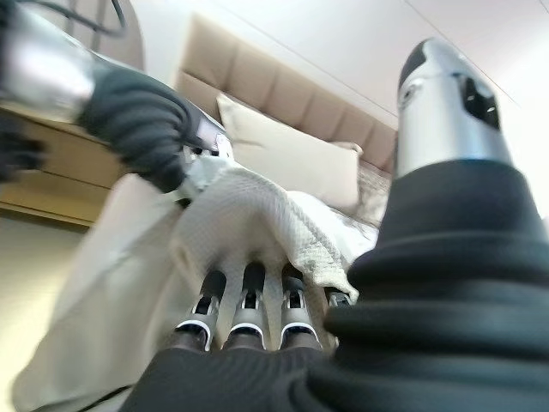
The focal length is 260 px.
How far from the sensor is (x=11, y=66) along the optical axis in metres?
0.089

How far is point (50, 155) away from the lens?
75.5 centimetres

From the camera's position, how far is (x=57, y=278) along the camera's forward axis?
68.8cm

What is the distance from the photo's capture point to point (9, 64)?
0.088 metres

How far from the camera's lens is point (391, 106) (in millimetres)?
1398

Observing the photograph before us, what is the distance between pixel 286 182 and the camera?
96.0cm
